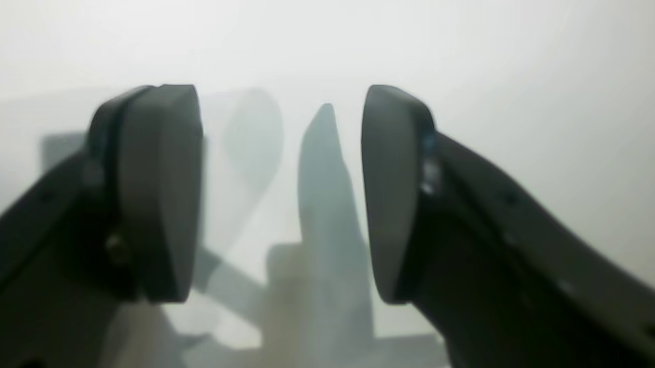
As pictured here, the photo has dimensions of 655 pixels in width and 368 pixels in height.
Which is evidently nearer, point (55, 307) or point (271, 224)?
point (55, 307)

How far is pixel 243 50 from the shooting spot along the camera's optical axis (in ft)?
0.414

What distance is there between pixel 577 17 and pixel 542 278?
0.413 feet

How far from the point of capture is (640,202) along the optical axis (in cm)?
18.8

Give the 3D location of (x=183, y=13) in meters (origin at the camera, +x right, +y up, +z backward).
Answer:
(-0.035, 0.041, -0.119)

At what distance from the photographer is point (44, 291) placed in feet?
0.226

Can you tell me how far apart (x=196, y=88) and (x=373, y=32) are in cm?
5.0

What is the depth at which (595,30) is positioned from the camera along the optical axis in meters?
0.162

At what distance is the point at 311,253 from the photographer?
148mm

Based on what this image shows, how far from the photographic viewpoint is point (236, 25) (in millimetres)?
124

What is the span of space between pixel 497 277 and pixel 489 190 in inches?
0.55

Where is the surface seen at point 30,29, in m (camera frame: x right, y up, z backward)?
(-0.066, 0.035, -0.109)

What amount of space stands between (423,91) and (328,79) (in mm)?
29

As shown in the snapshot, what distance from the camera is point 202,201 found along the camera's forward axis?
0.434ft

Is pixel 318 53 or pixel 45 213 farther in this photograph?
pixel 318 53

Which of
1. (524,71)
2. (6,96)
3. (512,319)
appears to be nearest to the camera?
(512,319)

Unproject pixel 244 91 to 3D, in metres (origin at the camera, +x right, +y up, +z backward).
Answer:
(-0.021, 0.024, -0.129)

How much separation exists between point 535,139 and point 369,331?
0.080 metres

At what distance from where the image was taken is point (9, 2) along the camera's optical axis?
0.350ft

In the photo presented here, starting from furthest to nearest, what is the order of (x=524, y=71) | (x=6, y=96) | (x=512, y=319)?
(x=524, y=71)
(x=6, y=96)
(x=512, y=319)

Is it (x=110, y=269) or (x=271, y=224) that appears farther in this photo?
(x=271, y=224)

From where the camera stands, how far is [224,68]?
12.6 cm

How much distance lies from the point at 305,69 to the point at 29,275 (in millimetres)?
86
